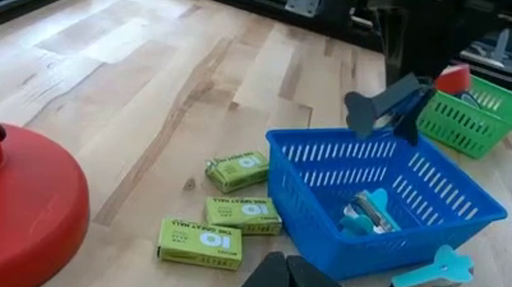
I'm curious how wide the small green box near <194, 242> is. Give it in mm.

Maybe 30 mm.

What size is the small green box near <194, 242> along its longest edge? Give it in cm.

Somewhere around 6.0 cm.

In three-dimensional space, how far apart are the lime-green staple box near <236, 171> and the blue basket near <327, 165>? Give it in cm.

Around 8.1 cm.

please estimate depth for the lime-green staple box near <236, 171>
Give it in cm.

Somewhere near 36.4 cm.

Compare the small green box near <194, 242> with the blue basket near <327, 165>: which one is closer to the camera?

Pretty sure it's the small green box.

